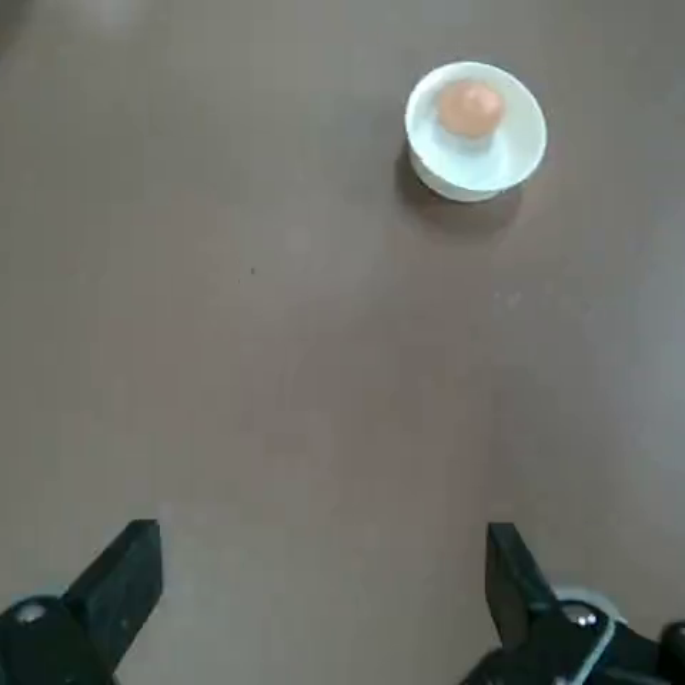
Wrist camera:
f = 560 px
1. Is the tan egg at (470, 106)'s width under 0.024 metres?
no
